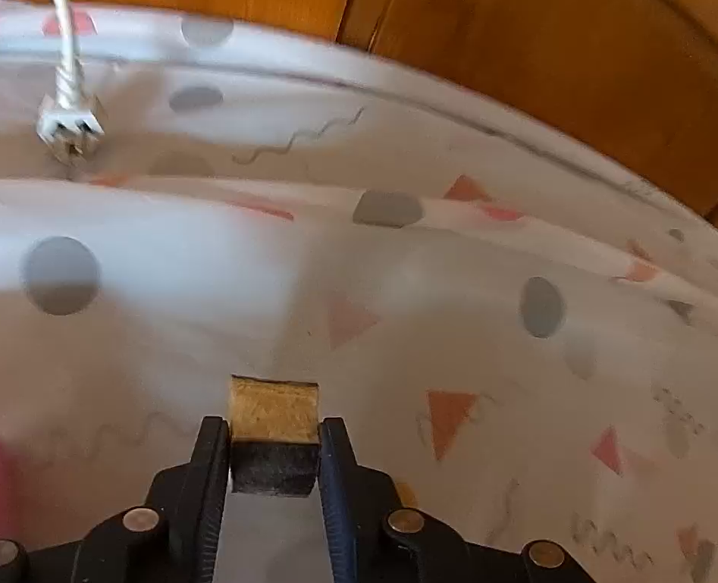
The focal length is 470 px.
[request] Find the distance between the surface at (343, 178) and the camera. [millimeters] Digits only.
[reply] 230
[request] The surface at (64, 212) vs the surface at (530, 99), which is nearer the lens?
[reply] surface at (64, 212)
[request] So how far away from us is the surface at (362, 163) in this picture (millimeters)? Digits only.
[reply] 237
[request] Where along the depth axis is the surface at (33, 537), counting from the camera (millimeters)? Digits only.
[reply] 103
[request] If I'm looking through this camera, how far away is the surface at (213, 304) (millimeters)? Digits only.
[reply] 169
